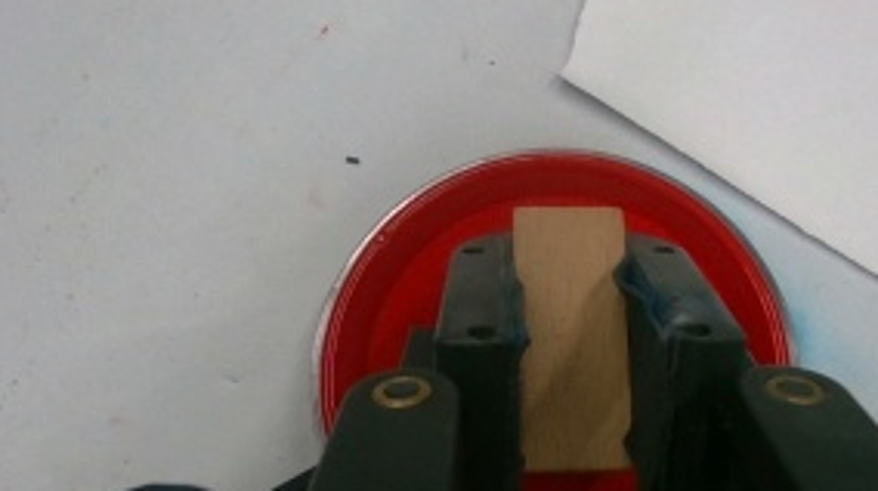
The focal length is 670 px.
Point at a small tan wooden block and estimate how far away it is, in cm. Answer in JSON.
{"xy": [567, 236], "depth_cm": 9.9}
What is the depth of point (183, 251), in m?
0.13
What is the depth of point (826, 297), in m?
0.12
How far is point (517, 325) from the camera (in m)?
0.08
